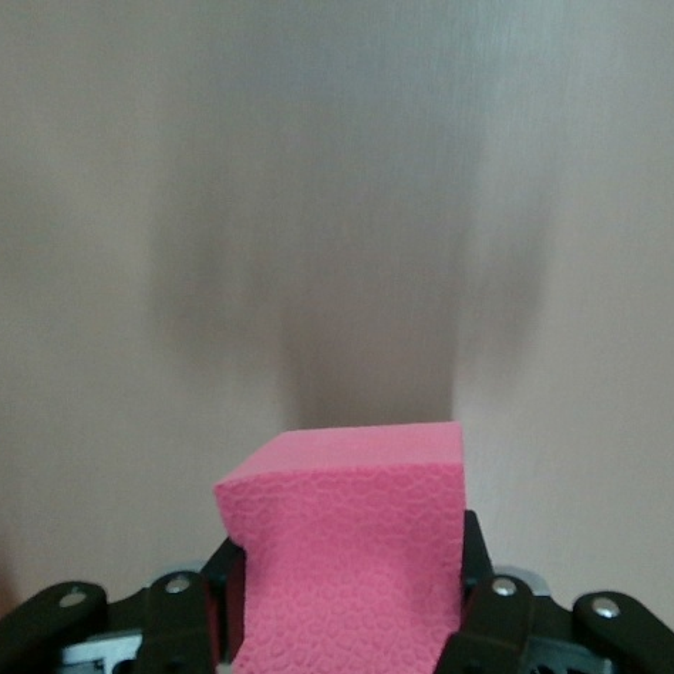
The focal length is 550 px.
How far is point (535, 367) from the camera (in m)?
0.209
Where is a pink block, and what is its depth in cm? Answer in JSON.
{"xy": [344, 518], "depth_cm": 12.6}
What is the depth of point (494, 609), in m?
0.106
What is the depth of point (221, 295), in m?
0.207
